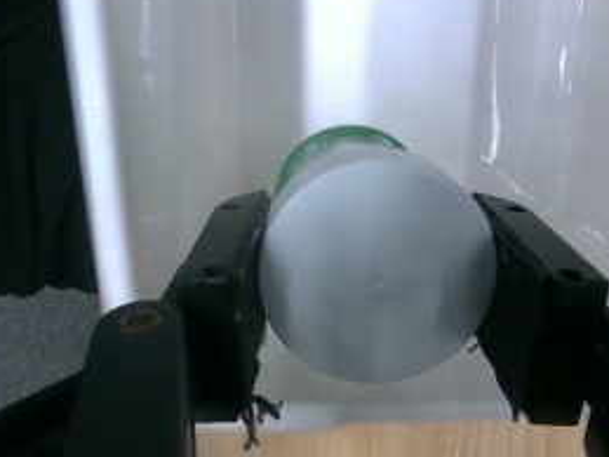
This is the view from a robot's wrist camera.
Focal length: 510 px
Estimate the camera's range to the surface at (219,326).
Roughly 0.075 m.
Work out how far the surface at (584,241) is from the camera's viewpoint.
About 0.249 m.
Distance from the surface at (584,241) to the surface at (81,309)?
They're about 0.901 m apart.
Tell me how far into the scene the surface at (210,439) sits, measured from the camera.
Depth: 0.285 m.
Find the depth of the surface at (431,191).
The depth is 0.081 m.
Quick one: depth of the surface at (137,262)?
The camera is 0.253 m from the surface at (137,262).
Between the surface at (219,326) and the surface at (210,366), how far is it?
Best guess: 0.007 m.
